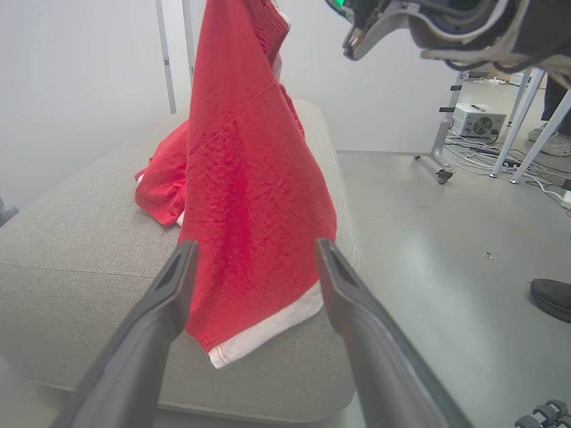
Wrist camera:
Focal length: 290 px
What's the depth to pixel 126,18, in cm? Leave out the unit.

103.1

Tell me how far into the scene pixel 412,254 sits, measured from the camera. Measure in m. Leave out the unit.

0.895

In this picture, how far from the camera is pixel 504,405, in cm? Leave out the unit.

52.4

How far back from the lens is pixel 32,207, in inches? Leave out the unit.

16.3

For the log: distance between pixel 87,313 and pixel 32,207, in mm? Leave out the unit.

227

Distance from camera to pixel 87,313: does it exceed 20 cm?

yes

